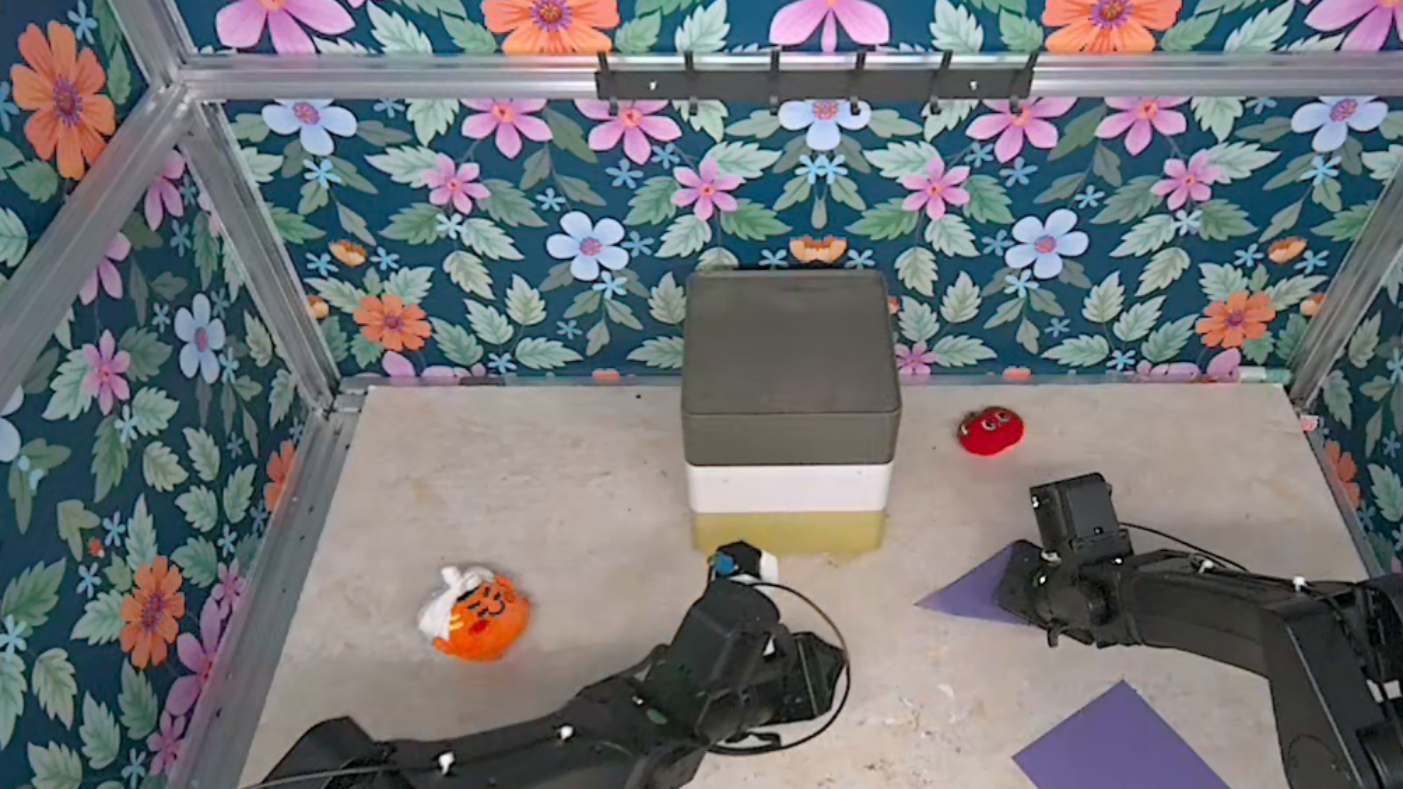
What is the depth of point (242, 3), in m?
0.906
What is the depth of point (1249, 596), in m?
0.624
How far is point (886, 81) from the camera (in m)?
0.944
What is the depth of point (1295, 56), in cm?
95.5
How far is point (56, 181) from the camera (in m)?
0.823
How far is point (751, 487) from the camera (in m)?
0.994
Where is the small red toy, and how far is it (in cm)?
(988, 432), 113.8 cm
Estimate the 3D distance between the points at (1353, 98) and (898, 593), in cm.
65.3
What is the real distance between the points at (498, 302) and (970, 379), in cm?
57.0
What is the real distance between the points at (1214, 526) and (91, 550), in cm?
107.1
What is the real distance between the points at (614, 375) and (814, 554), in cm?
36.6
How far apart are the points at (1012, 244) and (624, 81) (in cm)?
45.2
